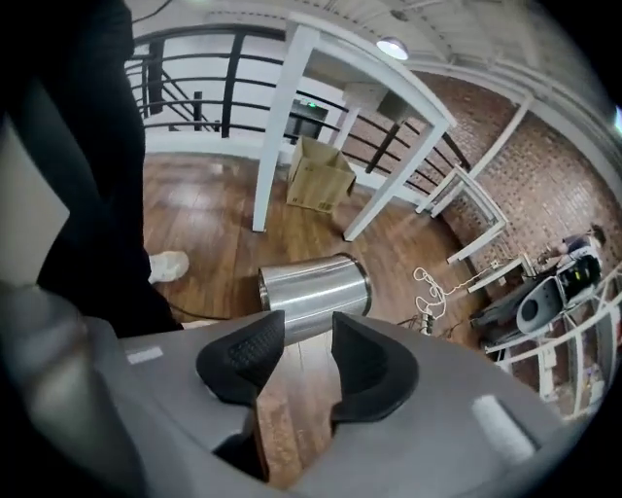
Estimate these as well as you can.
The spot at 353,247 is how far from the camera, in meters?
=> 0.77 meters
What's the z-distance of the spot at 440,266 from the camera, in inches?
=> 42 inches
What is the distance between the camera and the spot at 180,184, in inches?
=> 23 inches
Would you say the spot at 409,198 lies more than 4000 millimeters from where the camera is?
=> no
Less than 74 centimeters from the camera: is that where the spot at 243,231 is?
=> yes
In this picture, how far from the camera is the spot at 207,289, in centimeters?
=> 42 centimeters
